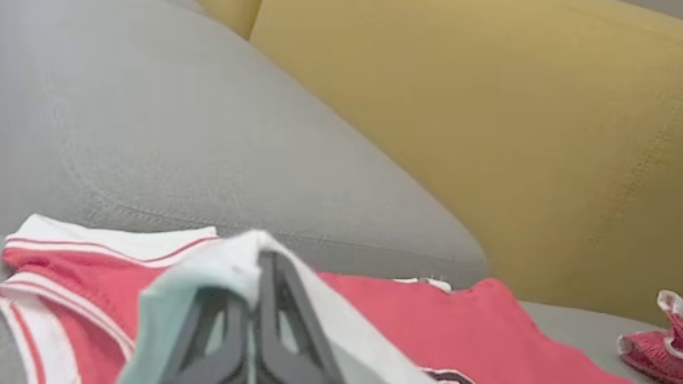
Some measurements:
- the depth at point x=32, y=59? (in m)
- Somewhere near 0.828 m.
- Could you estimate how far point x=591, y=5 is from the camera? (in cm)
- 93.3 cm, roughly.
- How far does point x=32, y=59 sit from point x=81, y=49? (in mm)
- I get 68 mm.
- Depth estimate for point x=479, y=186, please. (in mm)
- Somewhere near 937 mm.
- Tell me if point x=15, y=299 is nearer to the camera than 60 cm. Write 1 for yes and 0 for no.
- 1
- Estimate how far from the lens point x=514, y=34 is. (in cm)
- Approximately 95.4 cm.
